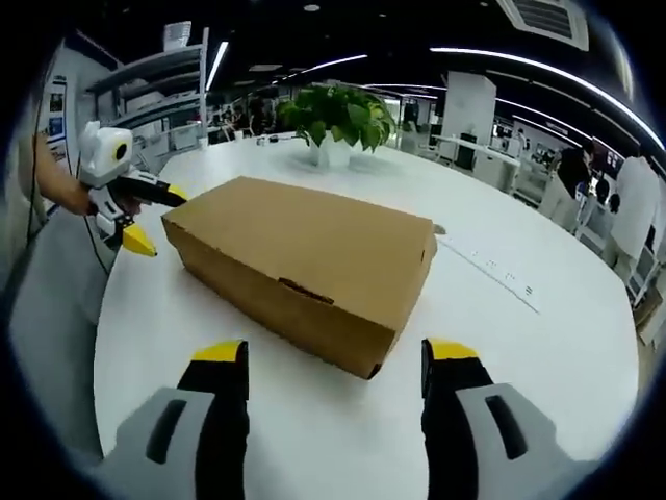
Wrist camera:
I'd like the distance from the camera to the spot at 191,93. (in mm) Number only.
2210
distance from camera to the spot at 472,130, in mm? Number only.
3924
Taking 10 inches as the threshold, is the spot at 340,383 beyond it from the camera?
no
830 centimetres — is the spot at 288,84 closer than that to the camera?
yes
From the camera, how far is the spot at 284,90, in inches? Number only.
213.9
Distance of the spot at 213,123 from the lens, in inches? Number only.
183.1
